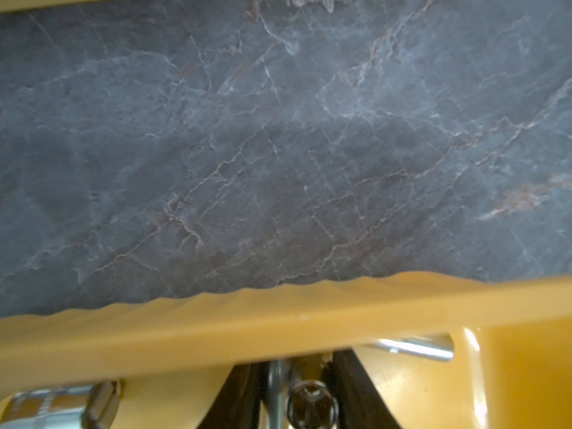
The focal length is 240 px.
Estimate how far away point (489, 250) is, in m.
0.11
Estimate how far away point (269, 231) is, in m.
0.10
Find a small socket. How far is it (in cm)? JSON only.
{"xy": [311, 406], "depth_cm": 7.2}
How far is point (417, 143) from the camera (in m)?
0.11
